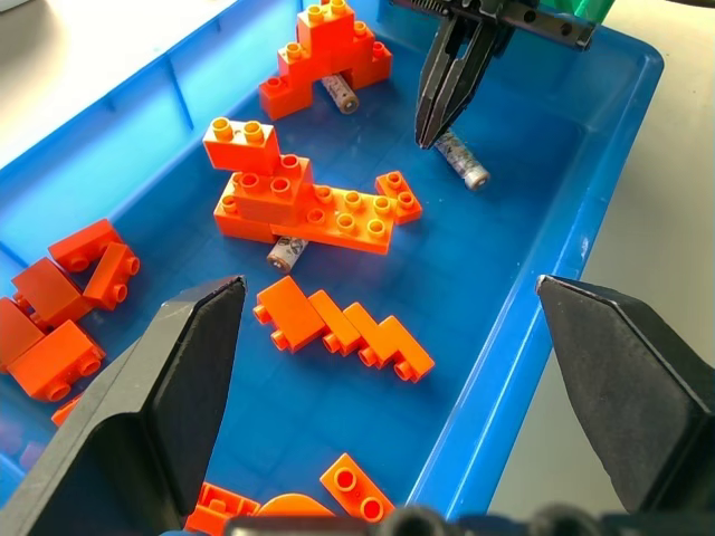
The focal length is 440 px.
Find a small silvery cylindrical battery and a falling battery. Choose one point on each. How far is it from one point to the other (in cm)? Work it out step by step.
Small silvery cylindrical battery: at (450, 145), depth ≈ 24.6 cm
Falling battery: at (341, 94), depth ≈ 26.2 cm
Difference in the image plane ≈ 7.1 cm
Depth difference = 26.2 − 24.6 = 1.6 cm
Straight-line distance = √(difference in the image plane² + depth difference²) = √(7.1² + 1.6²) = 7.3 cm
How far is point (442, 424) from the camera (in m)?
0.187
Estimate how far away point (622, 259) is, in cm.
23.5
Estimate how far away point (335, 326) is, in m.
0.190
